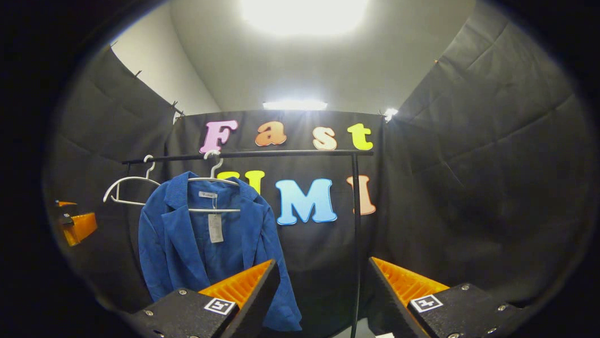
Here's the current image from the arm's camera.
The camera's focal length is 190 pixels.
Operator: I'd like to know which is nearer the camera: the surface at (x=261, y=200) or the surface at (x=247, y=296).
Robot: surface at (x=247, y=296)
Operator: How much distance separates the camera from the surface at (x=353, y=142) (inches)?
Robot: 51.0
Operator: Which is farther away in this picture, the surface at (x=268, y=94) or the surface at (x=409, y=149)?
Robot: surface at (x=268, y=94)
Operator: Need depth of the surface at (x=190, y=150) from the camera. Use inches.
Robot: 47.5
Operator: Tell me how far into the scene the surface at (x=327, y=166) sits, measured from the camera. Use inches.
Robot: 47.0
